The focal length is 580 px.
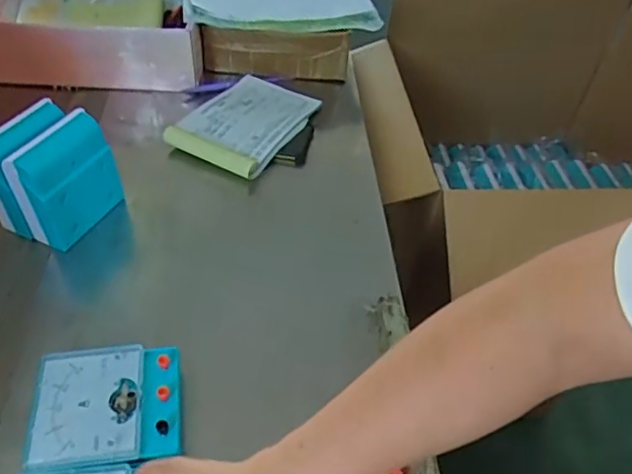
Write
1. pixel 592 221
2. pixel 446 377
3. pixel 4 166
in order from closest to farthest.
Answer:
pixel 446 377
pixel 4 166
pixel 592 221

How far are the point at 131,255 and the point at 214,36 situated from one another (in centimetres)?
36.5

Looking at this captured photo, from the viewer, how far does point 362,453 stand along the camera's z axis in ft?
1.12

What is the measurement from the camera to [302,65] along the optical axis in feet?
2.89

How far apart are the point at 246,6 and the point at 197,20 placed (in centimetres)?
26.2

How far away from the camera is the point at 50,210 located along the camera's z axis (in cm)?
59.0

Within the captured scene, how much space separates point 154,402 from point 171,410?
1.6 centimetres

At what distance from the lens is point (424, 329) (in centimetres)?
36.7

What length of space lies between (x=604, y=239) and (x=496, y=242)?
425 millimetres

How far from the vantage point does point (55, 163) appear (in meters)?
0.58

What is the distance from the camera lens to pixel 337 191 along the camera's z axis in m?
0.75

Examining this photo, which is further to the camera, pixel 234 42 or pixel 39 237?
pixel 234 42

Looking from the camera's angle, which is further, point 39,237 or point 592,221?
point 592,221

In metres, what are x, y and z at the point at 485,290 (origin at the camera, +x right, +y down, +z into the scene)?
(0.106, 0.033, 0.367)

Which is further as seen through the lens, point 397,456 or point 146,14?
point 146,14

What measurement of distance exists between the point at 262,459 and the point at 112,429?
0.16 metres

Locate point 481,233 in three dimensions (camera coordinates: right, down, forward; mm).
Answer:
(212, -5, 748)

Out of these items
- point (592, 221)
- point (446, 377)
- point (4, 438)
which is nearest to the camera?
point (446, 377)

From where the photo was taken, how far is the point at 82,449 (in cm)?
44.1

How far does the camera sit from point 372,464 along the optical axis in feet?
1.12

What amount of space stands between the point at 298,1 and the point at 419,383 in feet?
2.77

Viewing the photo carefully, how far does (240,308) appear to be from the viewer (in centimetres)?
66.0

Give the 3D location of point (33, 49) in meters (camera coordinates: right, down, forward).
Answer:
(-0.394, -0.262, 0.800)
